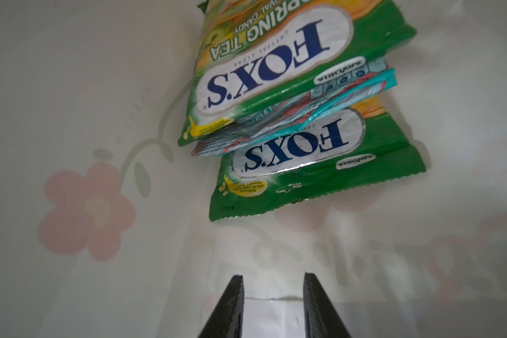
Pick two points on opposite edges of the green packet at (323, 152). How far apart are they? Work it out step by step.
Physical size ≈ 13.7 cm
Edges: (217, 180), (402, 132)
Apparent size = sqrt((402 - 217)^2 + (180 - 132)^2) = 191 px
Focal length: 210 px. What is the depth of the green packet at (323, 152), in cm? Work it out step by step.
Depth = focal length * physical size / apparent size = 210 * 13.7 / 191 = 15.1 cm
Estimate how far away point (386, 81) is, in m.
0.108
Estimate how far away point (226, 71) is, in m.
0.141
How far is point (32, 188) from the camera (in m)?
0.079
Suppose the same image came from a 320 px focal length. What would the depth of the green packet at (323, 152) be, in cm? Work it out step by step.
Depth = focal length * physical size / apparent size = 320 * 13.7 / 191 = 23.0 cm
